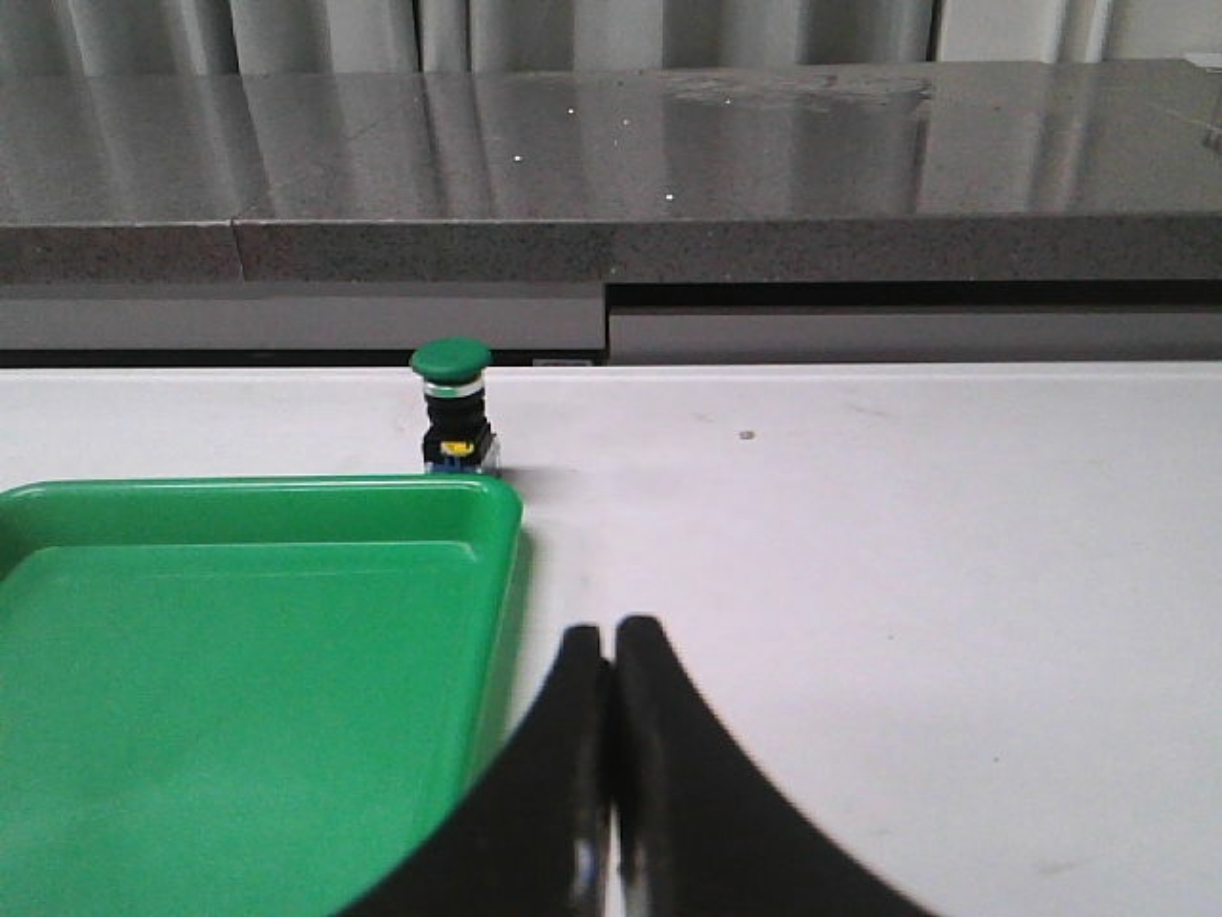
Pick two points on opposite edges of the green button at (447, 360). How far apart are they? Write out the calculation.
True size ≈ 3.6 cm
Endpoints: (411, 360), (489, 360)
Size in the image = 489 - 411 = 78 px
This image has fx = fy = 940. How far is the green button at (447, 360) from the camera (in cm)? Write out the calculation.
Depth = focal length * true size / size in the image = 940 * 3.6 / 78 = 43.4 cm
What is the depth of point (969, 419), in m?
0.533
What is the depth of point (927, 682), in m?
0.358
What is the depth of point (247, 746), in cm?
33.7
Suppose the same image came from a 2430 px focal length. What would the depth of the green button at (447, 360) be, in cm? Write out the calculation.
Depth = focal length * true size / size in the image = 2430 * 3.6 / 78 = 112.2 cm
